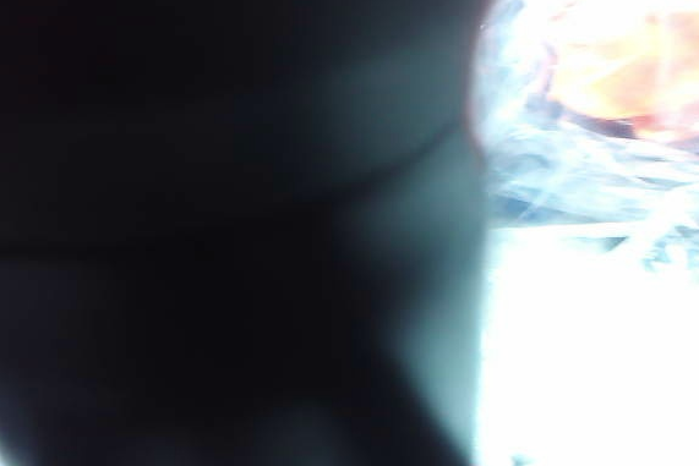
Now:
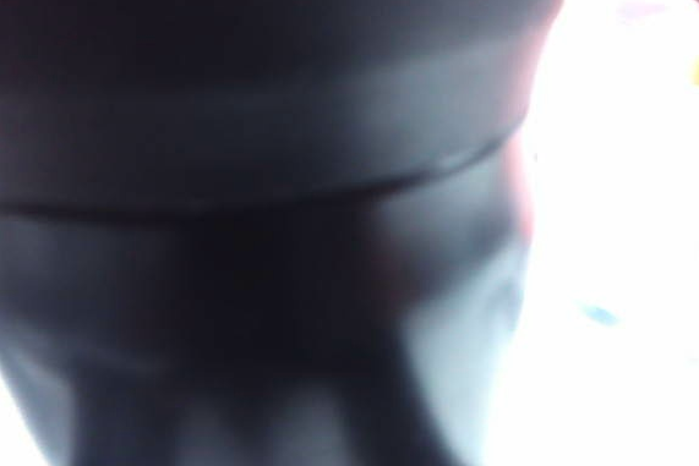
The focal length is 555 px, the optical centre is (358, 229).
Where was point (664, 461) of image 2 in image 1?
[586, 314]
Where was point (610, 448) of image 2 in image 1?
[534, 312]
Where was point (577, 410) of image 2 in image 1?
[501, 286]
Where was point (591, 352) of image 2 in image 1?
[511, 236]
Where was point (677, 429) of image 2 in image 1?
[595, 285]
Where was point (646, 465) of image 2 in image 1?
[570, 320]
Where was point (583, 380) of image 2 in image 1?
[504, 261]
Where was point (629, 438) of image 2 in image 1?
[552, 300]
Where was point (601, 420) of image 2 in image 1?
[524, 290]
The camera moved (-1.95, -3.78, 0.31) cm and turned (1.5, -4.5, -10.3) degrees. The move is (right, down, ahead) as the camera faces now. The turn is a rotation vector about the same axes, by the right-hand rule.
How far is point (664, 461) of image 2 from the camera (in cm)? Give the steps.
Match in image 1: (586, 314)
Lens distortion: small
Corrected for the turn = (586, 314) rotated by (-1.5, 4.5, 10.3) degrees = (619, 377)
Parallax in y = 377 - 461 = -84 px
Pixels from centre = 377 - 229 = 148 px
Depth = (focal length · move down - pixels from centre · move ahead) / parallax = (555 · (-3.78) - 148 · 0.31) / (-84) = (-2097.9 - 45.88) / (-84) = -2143.78 / (-84) = 25.5 cm
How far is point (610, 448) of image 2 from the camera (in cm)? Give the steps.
Match in image 1: (534, 312)
Lens distortion: small
Corrected for the turn = (534, 312) rotated by (-1.5, 4.5, 10.3) degrees = (564, 365)
Parallax in y = 365 - 448 = -83 px
Pixels from centre = 365 - 229 = 136 px
Depth = (focal length · move down - pixels from centre · move ahead) / parallax = (555 · (-3.78) - 136 · 0.31) / (-83) = (-2097.9 - 42.16) / (-83) = -2140.06 / (-83) = 25.8 cm
